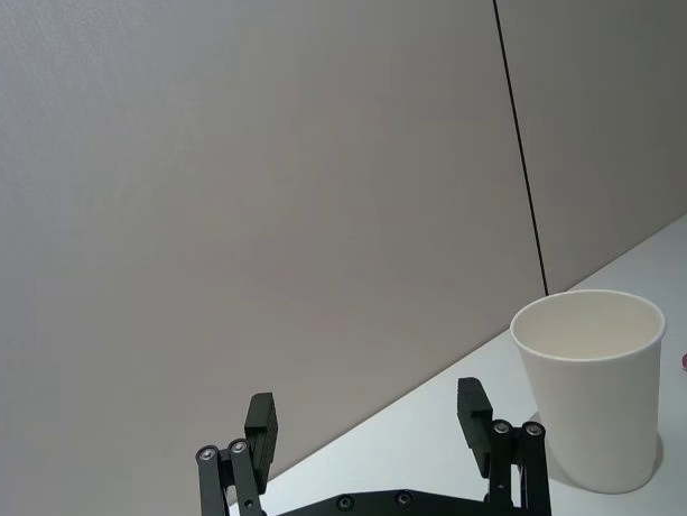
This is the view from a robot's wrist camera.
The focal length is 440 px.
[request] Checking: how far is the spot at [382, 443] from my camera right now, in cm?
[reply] I'd estimate 38.5cm.
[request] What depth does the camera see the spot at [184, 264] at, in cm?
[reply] Maybe 33.3cm.
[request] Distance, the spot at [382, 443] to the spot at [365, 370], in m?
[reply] Around 0.065m, point to point.
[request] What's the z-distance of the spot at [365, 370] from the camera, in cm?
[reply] The camera is 41.6cm from the spot at [365, 370].
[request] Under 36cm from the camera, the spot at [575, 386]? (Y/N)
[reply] Y
